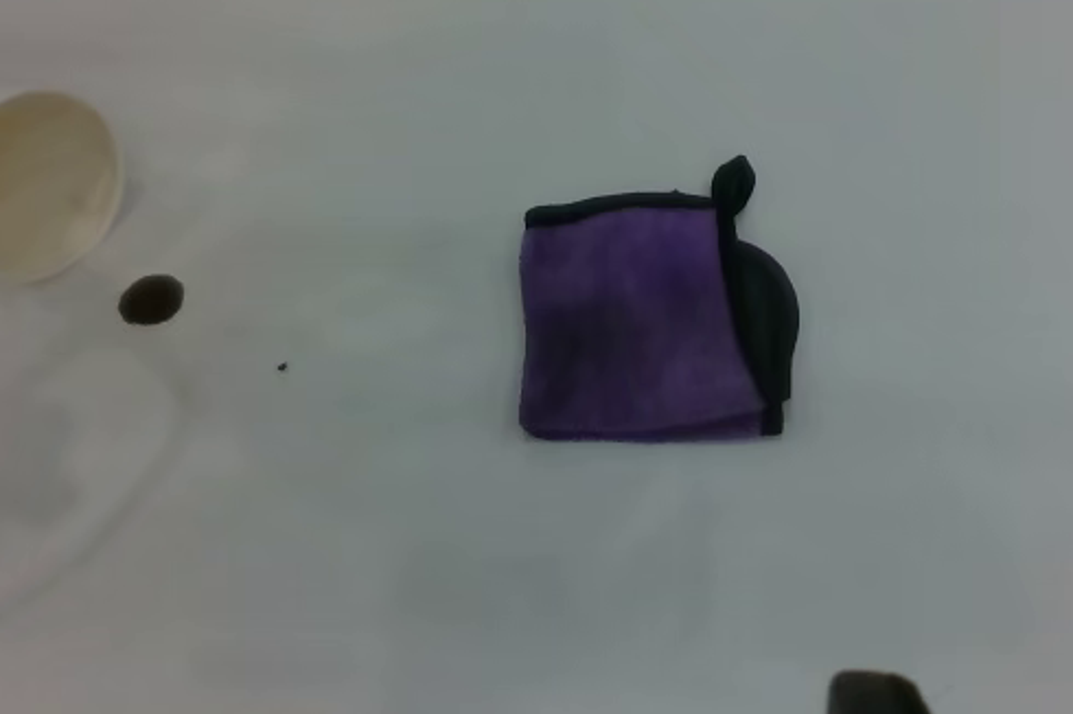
For horizontal centring in the image, the stain has to move to the right.
Since the rag won't move, the stain must go to the right in the image to meet it.
For the cup to get to the rag, it must be dragged across the image to the right.
The rag is the target; the vertical direction the cup needs to travel in the image is down.
Sliding the cup over to the stain would move it in the image in this vertical direction: down.
